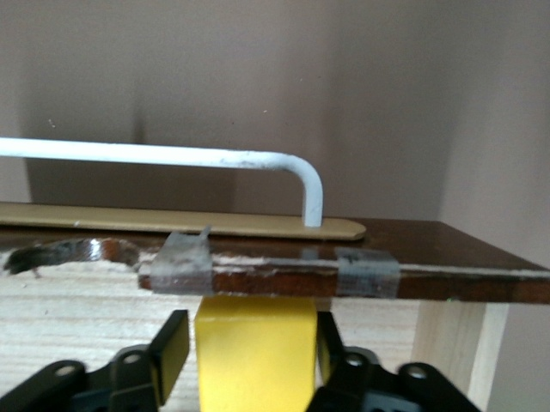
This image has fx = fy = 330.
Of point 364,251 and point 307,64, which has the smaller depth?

Point 364,251 is the nearer one.

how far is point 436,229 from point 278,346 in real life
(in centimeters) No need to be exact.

My estimate is 11 centimetres.

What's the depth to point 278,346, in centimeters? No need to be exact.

13 centimetres from the camera.

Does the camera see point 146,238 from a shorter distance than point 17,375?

yes

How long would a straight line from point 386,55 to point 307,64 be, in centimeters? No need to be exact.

Estimated: 6 centimetres.

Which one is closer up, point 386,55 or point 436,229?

That would be point 436,229.

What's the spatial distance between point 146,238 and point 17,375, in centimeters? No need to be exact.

It comes to 15 centimetres.

